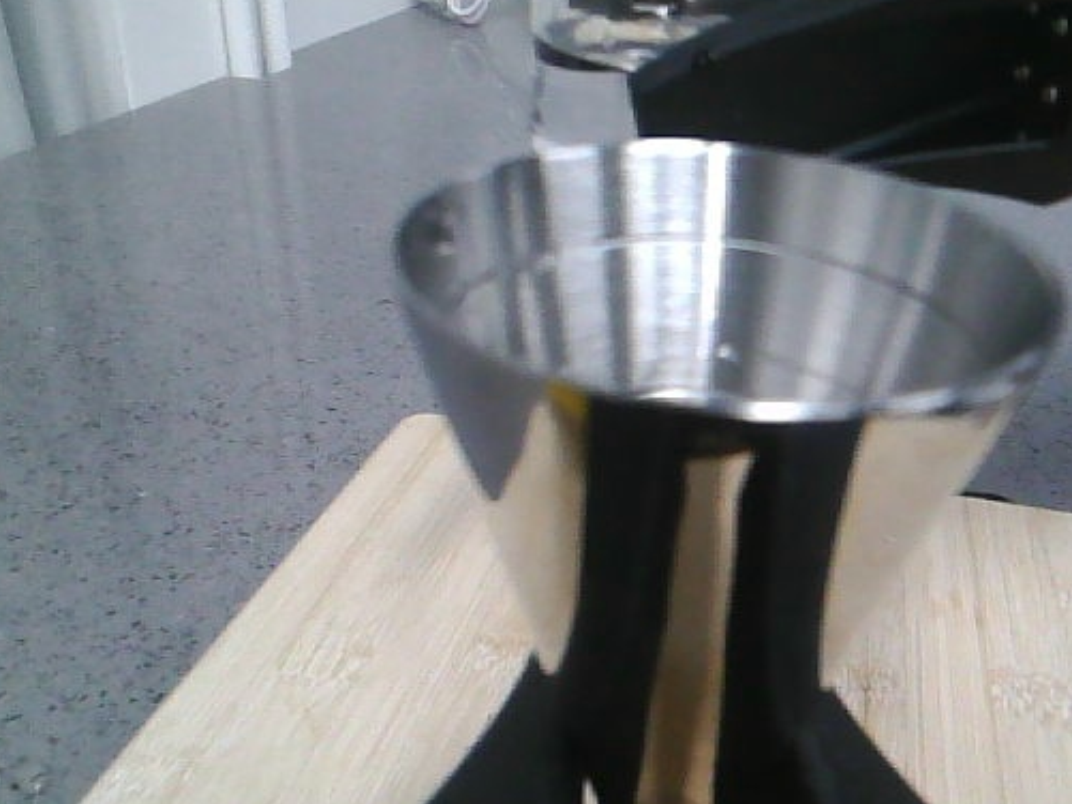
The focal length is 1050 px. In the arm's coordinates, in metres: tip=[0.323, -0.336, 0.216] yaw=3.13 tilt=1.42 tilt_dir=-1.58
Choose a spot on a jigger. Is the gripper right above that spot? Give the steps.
Jigger: pixel (728, 377)
Spot straight below the gripper: (671, 720)
Gap right in the image ≈ 0.003 m
Gap up in the image ≈ -0.003 m
Image right, in the arm's axes = (cos(yaw), sin(yaw)) = (cos(3.13), sin(3.13)) = (-1.000, 0.012)
Image up, in the arm's axes = (-sin(yaw), cos(yaw)) = (-0.012, -1.000)
Move = gap right × image right + gap up × image up = 0.003 × (-1.000, 0.012) + (-0.003) × (-0.012, -1.000) = (-0.003, 0.003) m
Target = tip + move = (0.323, -0.336) + (-0.003, 0.003) = (0.320, -0.333) m
Distance to move = √((-0.003)² + 0.003²) = 0.004 m
Lined up (within 0.02 m)? 0.004 < 0.02, so yes
